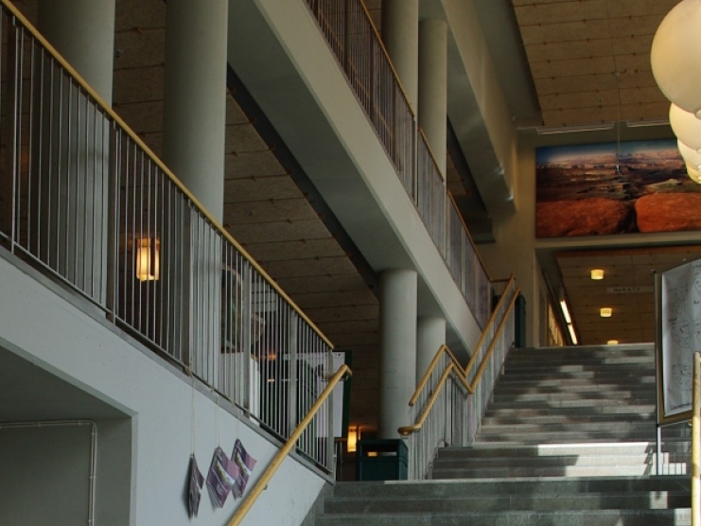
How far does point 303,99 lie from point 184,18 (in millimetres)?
2524

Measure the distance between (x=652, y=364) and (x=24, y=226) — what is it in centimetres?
853

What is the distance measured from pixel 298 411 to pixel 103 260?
3777 millimetres

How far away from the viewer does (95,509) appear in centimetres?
735

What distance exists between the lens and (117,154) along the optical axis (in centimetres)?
772

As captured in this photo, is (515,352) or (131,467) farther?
(515,352)

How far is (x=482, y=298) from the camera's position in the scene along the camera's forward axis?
21.6 meters

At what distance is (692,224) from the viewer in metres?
24.2

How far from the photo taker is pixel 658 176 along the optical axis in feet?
80.5

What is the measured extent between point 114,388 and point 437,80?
11.1 metres

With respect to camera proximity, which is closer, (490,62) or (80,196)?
(80,196)

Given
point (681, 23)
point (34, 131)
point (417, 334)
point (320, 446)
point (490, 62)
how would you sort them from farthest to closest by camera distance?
point (490, 62), point (417, 334), point (320, 446), point (34, 131), point (681, 23)

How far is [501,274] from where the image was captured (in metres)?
24.7

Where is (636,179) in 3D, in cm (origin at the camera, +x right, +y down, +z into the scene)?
(446, -131, 2467)

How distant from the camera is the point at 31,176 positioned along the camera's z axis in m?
6.86

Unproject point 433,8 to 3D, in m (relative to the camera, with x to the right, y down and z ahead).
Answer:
(0.94, -2.89, 17.81)

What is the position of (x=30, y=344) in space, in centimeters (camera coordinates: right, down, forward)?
(-133, 34, 638)

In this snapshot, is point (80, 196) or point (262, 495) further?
point (262, 495)

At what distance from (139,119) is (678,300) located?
16.4ft

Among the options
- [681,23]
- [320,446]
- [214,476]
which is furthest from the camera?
[320,446]

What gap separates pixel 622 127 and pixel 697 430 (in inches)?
630

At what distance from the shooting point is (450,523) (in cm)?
1044

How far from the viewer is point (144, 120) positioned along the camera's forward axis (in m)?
13.8
